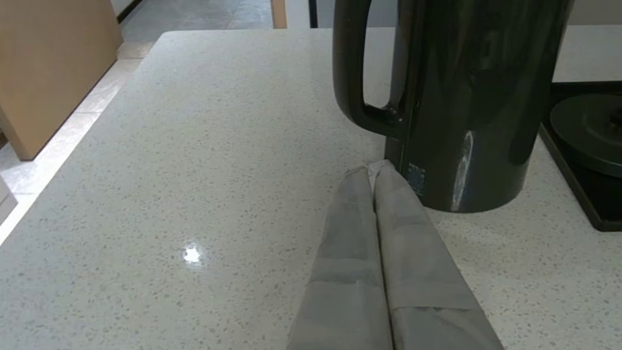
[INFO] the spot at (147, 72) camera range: 28.6 inches.
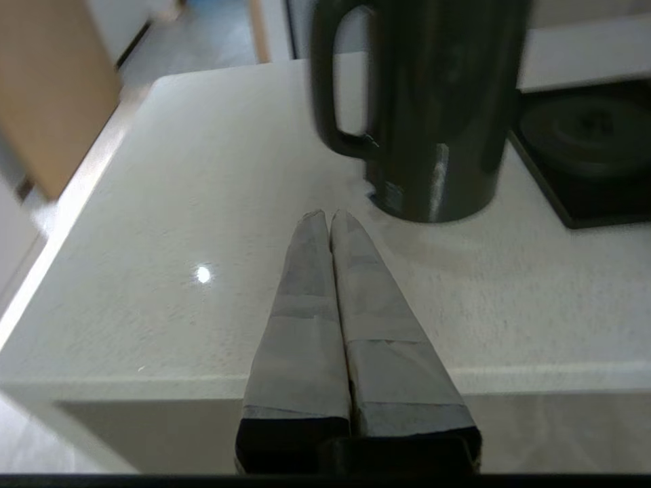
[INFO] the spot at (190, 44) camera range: 148.3 inches.
